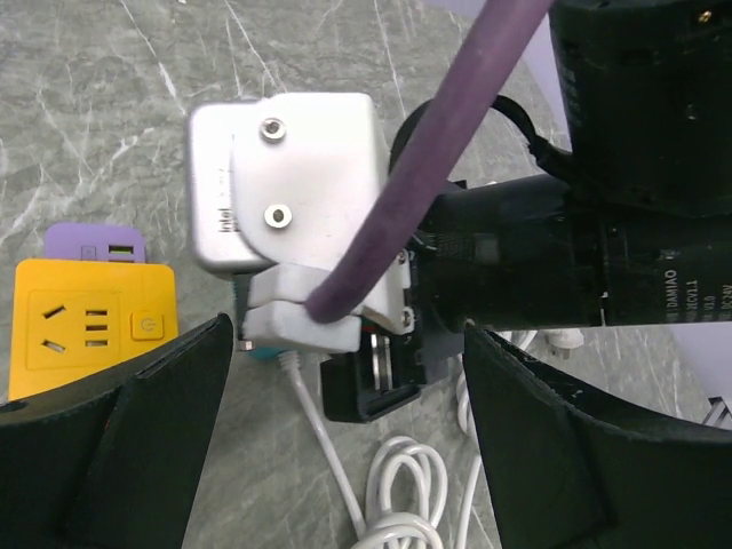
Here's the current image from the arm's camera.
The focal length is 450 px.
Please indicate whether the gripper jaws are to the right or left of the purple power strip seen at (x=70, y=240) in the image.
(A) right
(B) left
A
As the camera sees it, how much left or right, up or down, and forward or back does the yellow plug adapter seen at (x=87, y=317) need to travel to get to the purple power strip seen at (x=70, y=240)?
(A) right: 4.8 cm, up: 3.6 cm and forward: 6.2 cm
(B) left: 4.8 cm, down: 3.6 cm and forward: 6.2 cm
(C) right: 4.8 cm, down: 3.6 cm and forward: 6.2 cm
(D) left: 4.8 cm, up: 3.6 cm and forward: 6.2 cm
D
